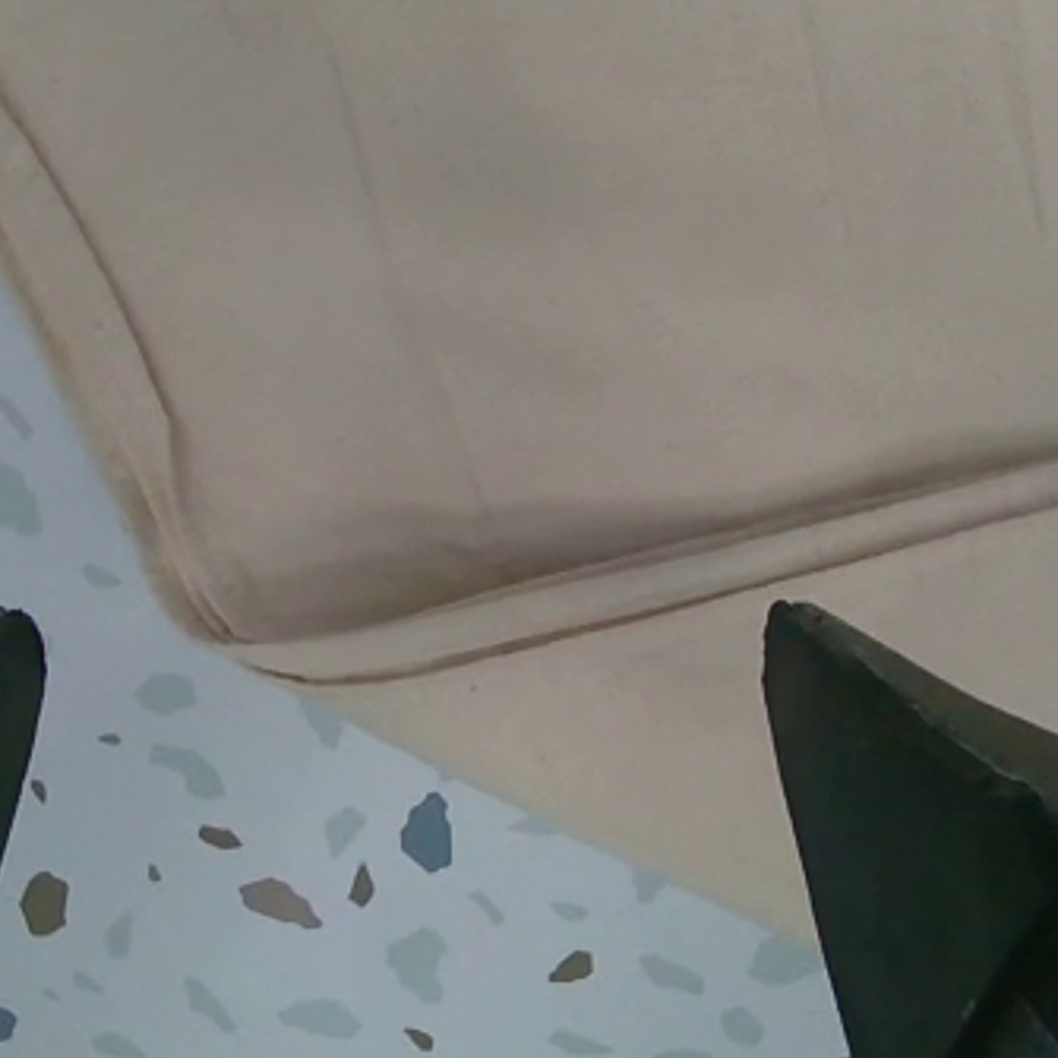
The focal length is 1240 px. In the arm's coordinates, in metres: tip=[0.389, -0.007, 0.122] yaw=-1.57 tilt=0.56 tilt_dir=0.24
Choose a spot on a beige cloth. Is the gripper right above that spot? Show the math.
Beige cloth: pixel (623, 153)
Going straight down, the gripper lands at: (503, 390)
Gap right in the picture ≈ 0.022 m
Gap up in the picture ≈ 0.048 m
Picture right, in the arm's axes = (cos(yaw), sin(yaw)) = (cos(-1.57), sin(-1.57)) = (0.001, -1.000)
Picture up, in the arm's axes = (-sin(yaw), cos(yaw)) = (1.000, 0.001)
Move = gap right × picture right + gap up × picture up = 0.022 × (0.001, -1.000) + 0.048 × (1.000, 0.001) = (0.048, -0.022) m
Goal = tip + move = (0.389, -0.007) + (0.048, -0.022) = (0.437, -0.029) m
Distance to move = √(0.048² + (-0.022)²) = 0.053 m
Lined up (within 0.02 m)? 0.053 ≥ 0.02, so no
